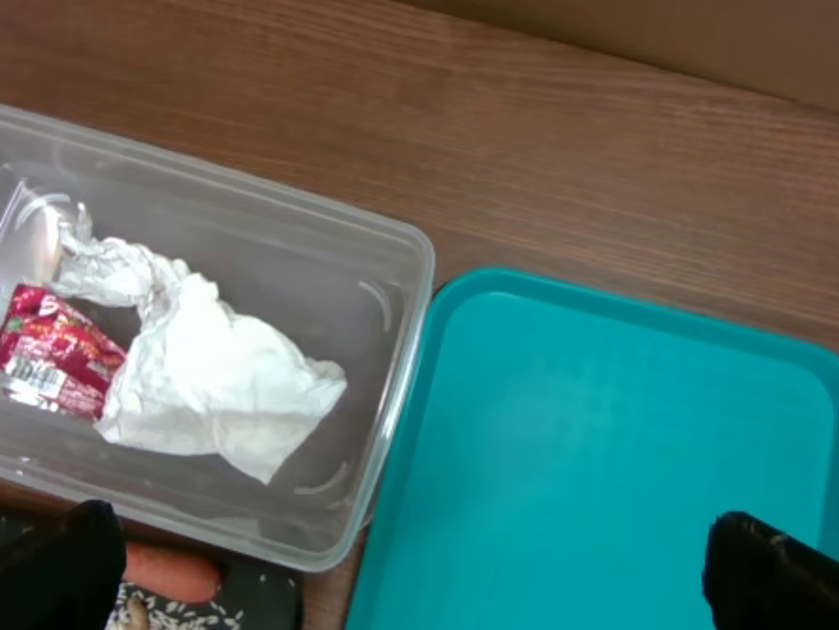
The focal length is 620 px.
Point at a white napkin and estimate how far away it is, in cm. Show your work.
Position in the image: (219, 391)
Endpoints: (114, 441), (215, 290)
Size in the image = √((215 − 114)² + (441 − 290)²) = 182 px
Real size ≈ 10.6 cm
Depth = focal length × real size / size in the image = 620 × 10.6 / 182 = 36.1 cm
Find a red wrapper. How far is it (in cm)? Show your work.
Position in the image: (61, 361)
Endpoints: (40, 407), (74, 309)
Size in the image = √((74 − 40)² + (407 − 309)²) = 104 px
Real size ≈ 6.7 cm
Depth = focal length × real size / size in the image = 620 × 6.7 / 104 = 39.9 cm
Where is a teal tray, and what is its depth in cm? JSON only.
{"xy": [617, 417], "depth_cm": 41.3}
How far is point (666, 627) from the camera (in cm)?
39.1
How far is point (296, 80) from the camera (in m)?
0.46
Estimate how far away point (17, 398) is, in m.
0.39
